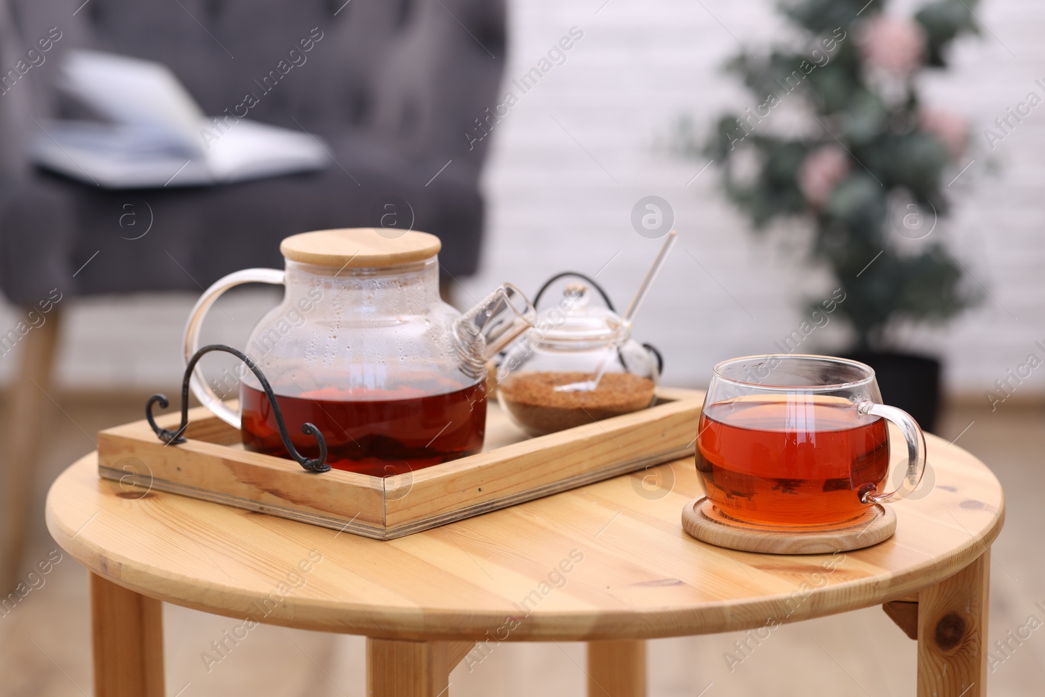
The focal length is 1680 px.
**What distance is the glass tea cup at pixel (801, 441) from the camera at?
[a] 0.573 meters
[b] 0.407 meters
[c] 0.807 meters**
[c] 0.807 meters

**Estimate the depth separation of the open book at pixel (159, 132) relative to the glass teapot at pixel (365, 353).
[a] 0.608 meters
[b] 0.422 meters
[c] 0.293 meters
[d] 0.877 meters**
[d] 0.877 meters

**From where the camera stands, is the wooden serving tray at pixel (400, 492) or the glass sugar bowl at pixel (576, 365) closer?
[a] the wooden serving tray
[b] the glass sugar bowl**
[a] the wooden serving tray

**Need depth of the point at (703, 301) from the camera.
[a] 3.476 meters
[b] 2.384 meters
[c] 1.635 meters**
[b] 2.384 meters

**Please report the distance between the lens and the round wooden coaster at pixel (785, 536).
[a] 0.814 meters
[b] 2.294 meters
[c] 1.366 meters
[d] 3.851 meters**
[a] 0.814 meters

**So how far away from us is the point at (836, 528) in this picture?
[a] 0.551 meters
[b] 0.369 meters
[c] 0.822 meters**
[c] 0.822 meters

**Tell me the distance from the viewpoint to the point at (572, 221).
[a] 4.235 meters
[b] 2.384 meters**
[b] 2.384 meters

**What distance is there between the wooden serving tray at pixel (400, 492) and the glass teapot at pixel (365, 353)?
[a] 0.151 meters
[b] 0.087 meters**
[b] 0.087 meters

